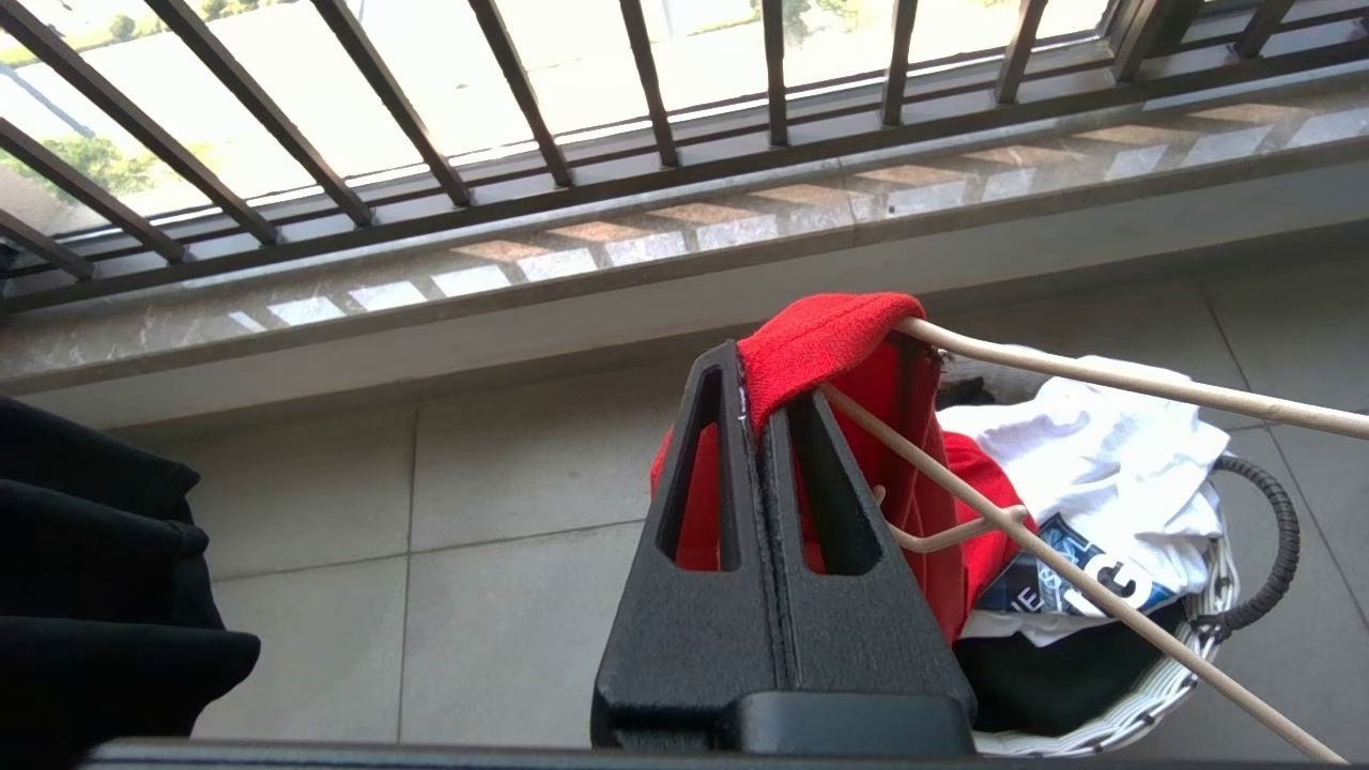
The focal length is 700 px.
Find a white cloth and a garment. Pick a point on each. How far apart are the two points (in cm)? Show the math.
White cloth: at (1105, 452), depth: about 58.2 cm
Garment: at (1048, 686), depth: about 56.0 cm
Offset in the image plane: about 19.8 cm
Depth offset = 58.2 - 56.0 = 2.2 cm
Distance = sqrt(offset in the image plane^2 + depth offset^2) = sqrt(19.8^2 + 2.2^2) = 19.9 cm
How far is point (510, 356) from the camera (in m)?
1.034
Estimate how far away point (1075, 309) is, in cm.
101.4
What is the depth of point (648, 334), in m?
1.013
